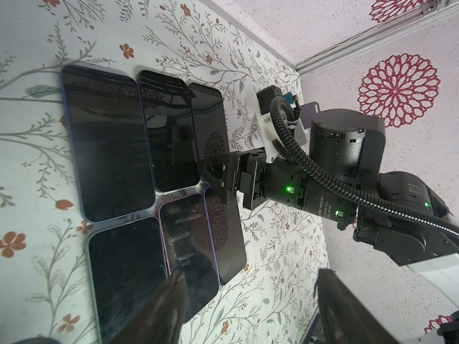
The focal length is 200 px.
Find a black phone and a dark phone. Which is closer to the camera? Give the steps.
Black phone: pixel (181, 214), depth ≈ 27.0 cm
Dark phone: pixel (226, 230), depth ≈ 33.3 cm
Depths: 27.0 < 33.3
Closer: black phone
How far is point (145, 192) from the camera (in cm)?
23.9
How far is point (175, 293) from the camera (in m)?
0.08
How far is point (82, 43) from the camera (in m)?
0.21
